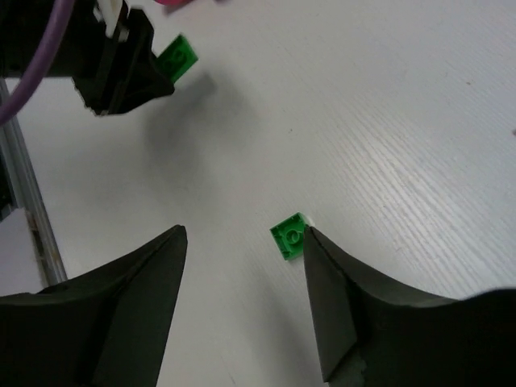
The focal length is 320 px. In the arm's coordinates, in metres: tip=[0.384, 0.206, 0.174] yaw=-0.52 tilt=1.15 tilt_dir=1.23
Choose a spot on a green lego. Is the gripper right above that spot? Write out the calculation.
Green lego: at (178, 56)
Where the gripper would land: (313, 252)
Gap right in the picture ≈ -0.125 m
Gap up in the picture ≈ 0.200 m
Picture right, in the arm's axes = (cos(yaw), sin(yaw)) = (cos(-0.52), sin(-0.52)) = (0.868, -0.497)
Picture up, in the arm's axes = (-sin(yaw), cos(yaw)) = (0.497, 0.868)
Move = gap right × picture right + gap up × picture up = -0.125 × (0.868, -0.497) + 0.200 × (0.497, 0.868) = (-0.009, 0.236) m
Goal = tip + move = (0.384, 0.206) + (-0.009, 0.236) = (0.375, 0.442) m
Length of the move = √((-0.009)² + 0.236²) = 0.236 m
Lined up (within 0.02 m)? 0.236 ≥ 0.02, so no
